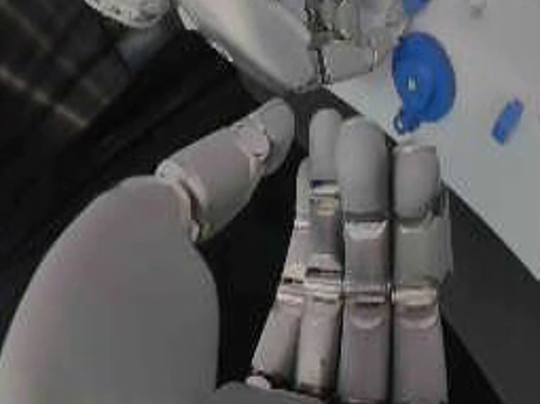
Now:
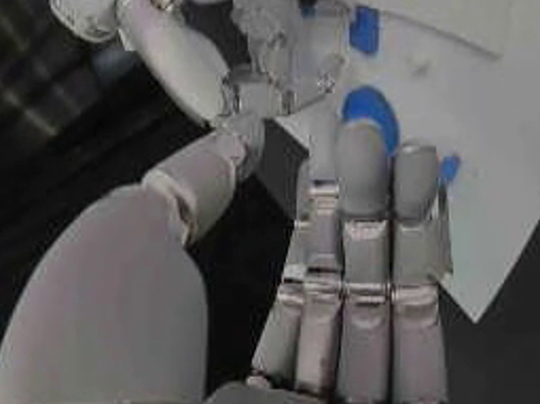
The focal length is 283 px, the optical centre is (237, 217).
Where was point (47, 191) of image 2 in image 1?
[83, 182]
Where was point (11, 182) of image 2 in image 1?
[47, 179]
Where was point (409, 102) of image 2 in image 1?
[465, 47]
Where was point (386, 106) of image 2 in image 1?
[440, 53]
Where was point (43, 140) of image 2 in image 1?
[75, 134]
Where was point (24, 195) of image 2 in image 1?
[60, 190]
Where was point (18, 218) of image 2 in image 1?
[56, 213]
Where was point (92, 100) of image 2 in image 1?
[120, 87]
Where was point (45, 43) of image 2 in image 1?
[68, 37]
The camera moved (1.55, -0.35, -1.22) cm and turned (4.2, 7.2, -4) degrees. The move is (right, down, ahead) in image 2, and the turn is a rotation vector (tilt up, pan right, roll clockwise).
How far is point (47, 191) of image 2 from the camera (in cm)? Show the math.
Match in image 1: (83, 182)
Lens distortion: too large to triangulate
Depth: about 123.4 cm
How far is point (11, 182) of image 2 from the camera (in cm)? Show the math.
Match in image 1: (47, 179)
Lens distortion: too large to triangulate
Depth: about 119.1 cm
